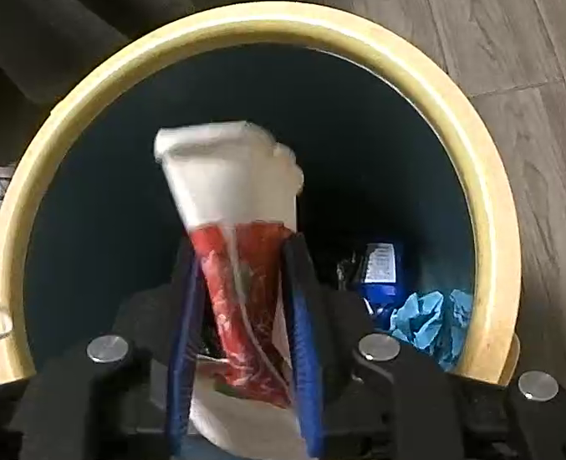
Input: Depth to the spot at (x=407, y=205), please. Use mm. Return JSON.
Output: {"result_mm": 364}
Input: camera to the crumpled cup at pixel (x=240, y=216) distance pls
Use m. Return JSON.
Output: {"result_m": 0.099}
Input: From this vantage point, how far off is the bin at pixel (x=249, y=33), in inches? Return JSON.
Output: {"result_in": 9.6}
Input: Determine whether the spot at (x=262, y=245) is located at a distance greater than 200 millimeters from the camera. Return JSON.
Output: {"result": false}
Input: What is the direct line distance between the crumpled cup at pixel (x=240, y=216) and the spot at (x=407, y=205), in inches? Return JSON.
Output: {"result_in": 11.1}
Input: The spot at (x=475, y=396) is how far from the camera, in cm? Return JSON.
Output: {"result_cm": 8.1}
